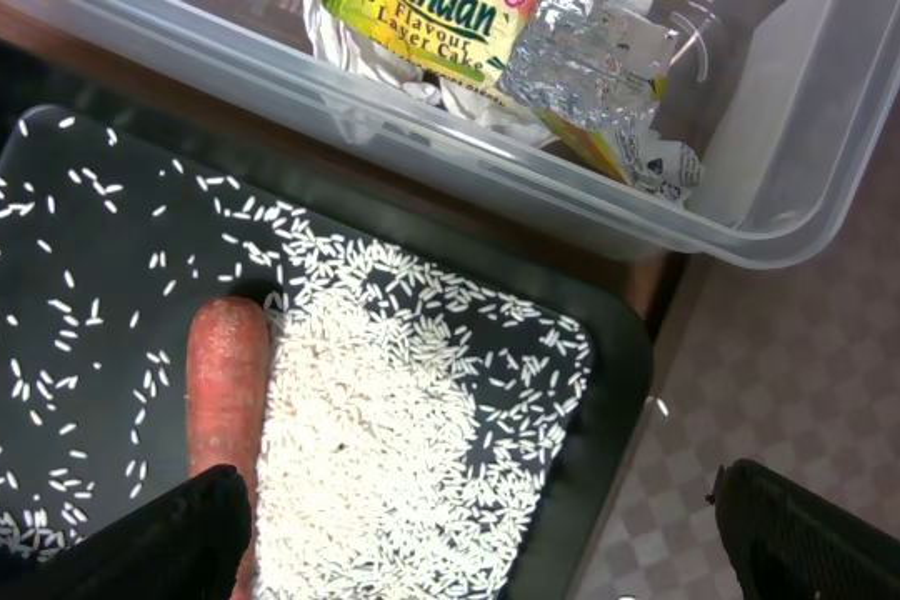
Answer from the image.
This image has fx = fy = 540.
Q: Say the carrot at pixel 225,392 is blown leftward. Does it drift toward the middle or the edge of the image?
A: The edge
Q: In a photo editor, should I drag the rice at pixel 392,435 left or right to bring it horizontally closer to the carrot at pixel 225,392?
A: Left
